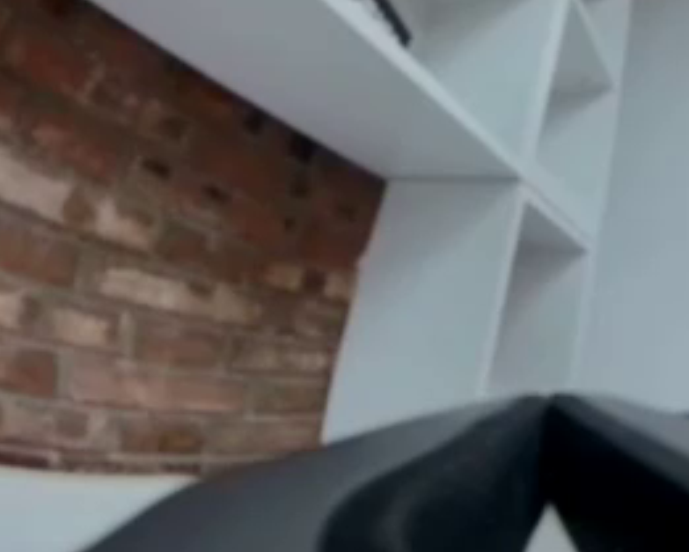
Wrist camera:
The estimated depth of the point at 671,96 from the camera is 74 cm.
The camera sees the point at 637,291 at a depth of 77 cm.
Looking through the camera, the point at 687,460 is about 5 cm away.
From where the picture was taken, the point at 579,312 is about 56 cm away.
